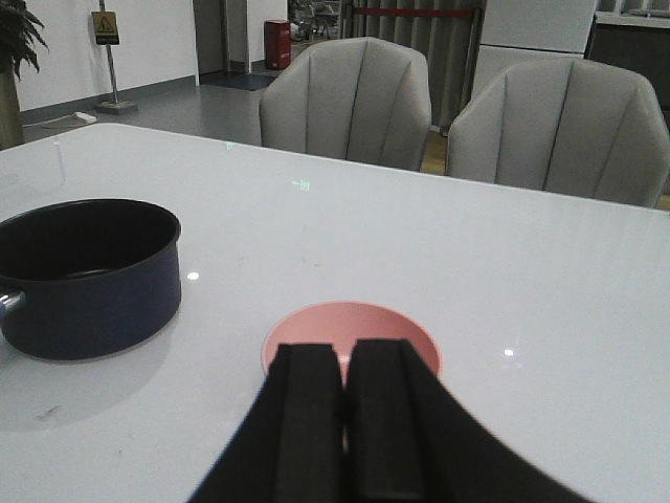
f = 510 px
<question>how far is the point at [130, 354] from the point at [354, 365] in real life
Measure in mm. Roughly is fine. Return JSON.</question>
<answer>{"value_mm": 406}</answer>
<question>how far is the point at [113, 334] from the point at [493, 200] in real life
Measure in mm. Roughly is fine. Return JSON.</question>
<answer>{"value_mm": 601}</answer>
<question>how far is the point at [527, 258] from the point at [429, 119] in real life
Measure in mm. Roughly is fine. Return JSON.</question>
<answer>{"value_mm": 700}</answer>
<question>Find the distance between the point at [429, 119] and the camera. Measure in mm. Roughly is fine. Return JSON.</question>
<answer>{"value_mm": 1278}</answer>
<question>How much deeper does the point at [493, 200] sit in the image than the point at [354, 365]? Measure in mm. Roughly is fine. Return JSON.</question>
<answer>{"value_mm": 720}</answer>
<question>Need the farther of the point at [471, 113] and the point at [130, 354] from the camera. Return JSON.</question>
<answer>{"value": "point at [471, 113]"}</answer>
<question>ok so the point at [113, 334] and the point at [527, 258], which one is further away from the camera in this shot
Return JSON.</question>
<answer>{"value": "point at [527, 258]"}</answer>
